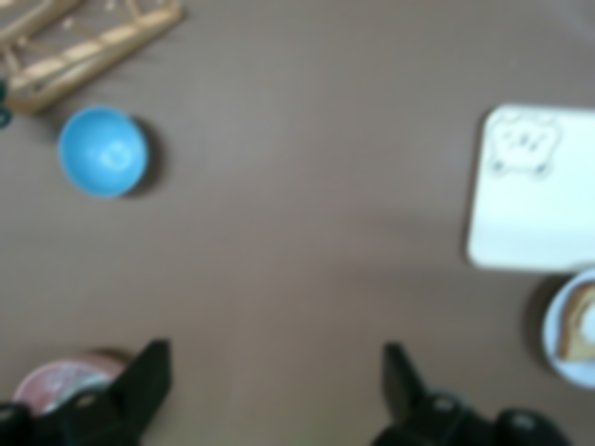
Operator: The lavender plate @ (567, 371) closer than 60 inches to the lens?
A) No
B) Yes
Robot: B
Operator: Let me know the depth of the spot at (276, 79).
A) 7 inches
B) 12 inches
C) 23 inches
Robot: C
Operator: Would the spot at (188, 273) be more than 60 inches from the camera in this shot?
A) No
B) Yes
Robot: A
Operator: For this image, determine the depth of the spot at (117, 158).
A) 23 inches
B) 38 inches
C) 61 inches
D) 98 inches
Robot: A
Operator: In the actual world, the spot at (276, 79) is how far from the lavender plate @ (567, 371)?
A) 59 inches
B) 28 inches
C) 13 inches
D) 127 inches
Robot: B
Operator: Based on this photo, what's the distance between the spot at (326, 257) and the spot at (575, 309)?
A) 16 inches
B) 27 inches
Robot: A
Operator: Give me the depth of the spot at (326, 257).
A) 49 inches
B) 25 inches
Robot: B
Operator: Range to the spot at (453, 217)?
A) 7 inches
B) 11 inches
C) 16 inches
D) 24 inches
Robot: D
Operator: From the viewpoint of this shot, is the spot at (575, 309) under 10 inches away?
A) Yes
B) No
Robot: B
